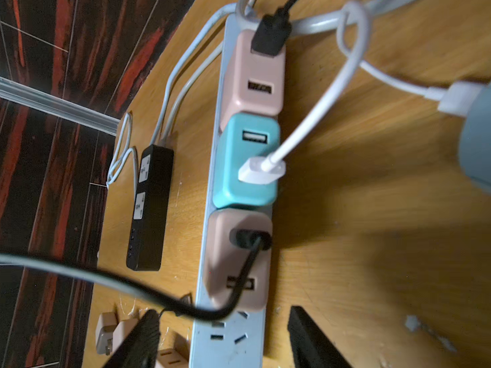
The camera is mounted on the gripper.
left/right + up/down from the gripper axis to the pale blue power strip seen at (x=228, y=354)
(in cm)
0.6 centimeters right / 5.4 centimeters down
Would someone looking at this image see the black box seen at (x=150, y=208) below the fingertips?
No
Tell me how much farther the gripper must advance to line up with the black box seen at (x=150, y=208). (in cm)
About 18.8 centimeters
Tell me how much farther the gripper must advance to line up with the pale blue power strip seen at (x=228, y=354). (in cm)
About 1.7 centimeters
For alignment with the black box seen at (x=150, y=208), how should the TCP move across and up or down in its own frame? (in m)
0.089 meters left / 0.059 meters down
